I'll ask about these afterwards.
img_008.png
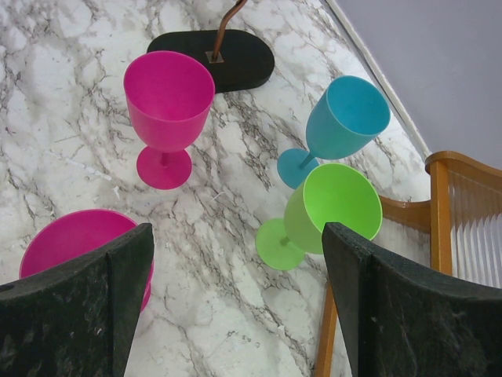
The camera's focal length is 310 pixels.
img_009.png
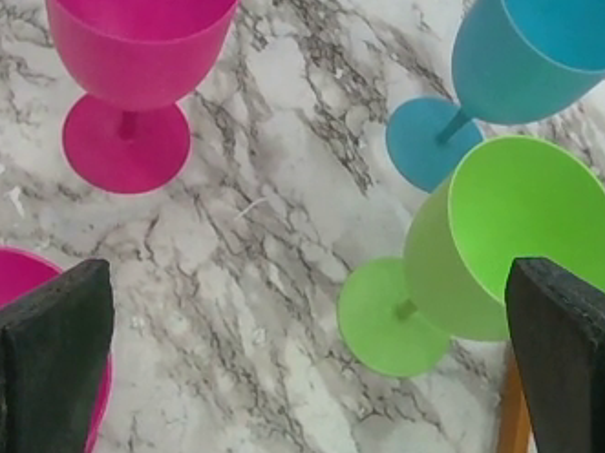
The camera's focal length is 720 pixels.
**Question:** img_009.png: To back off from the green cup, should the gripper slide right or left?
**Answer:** left

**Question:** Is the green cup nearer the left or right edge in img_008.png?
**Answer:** right

